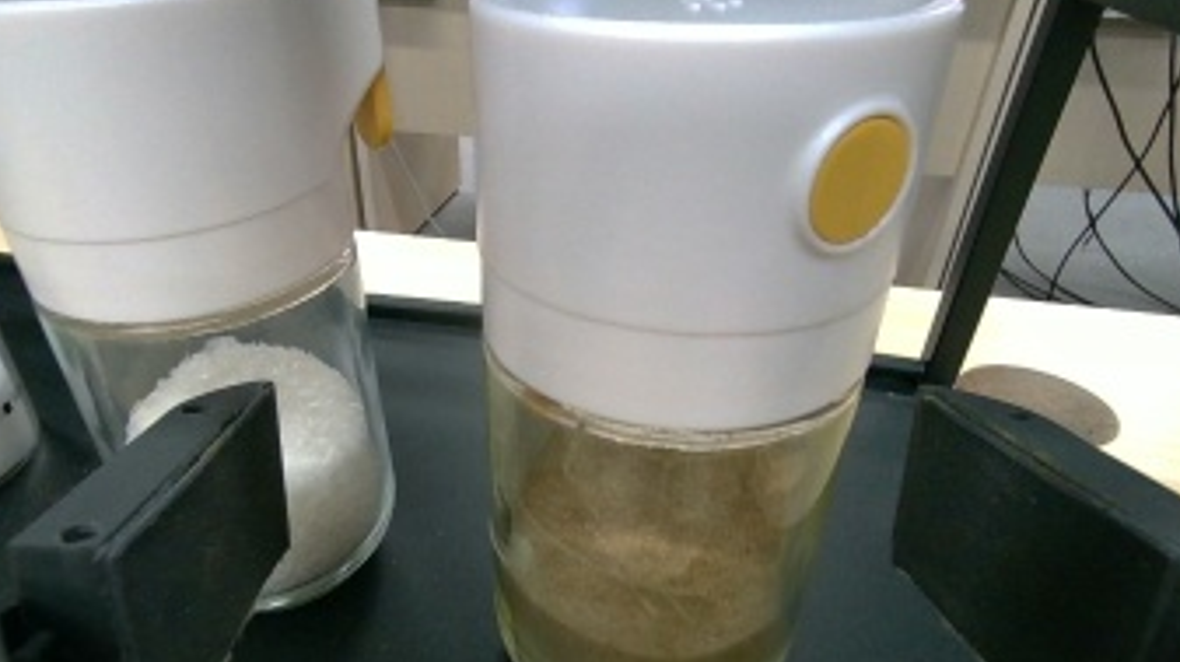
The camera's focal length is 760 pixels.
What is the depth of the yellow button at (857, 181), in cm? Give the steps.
Physical size ≈ 1.4 cm
Endpoints: (823, 239), (895, 119)
Size in pixels = sqrt((895 - 823)^2 + (239 - 119)^2) = 140 px
Depth = focal length * physical size / size in pixels = 760 * 1.4 / 140 = 7.6 cm
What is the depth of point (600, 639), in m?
0.127
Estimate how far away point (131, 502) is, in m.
0.068
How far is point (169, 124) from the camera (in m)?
0.109
